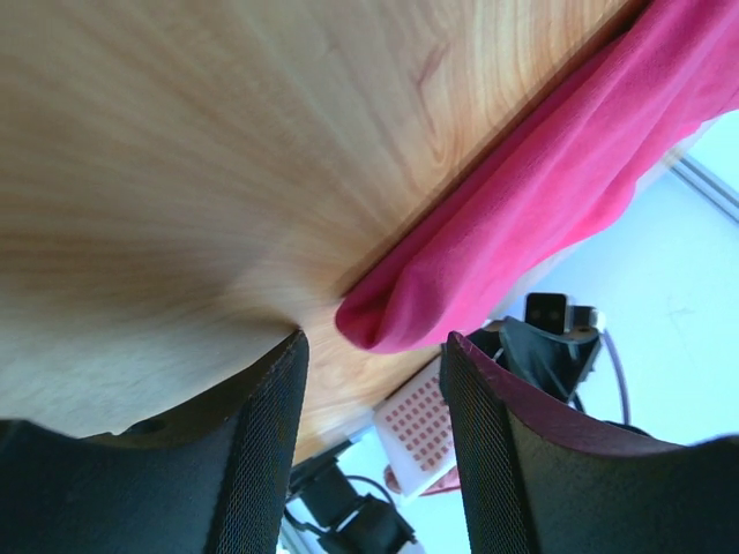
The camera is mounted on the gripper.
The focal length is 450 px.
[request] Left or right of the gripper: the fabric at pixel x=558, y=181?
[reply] right
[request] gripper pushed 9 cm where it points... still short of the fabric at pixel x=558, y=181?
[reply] nope
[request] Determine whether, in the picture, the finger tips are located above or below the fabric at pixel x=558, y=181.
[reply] below
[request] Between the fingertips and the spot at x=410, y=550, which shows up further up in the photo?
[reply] the fingertips
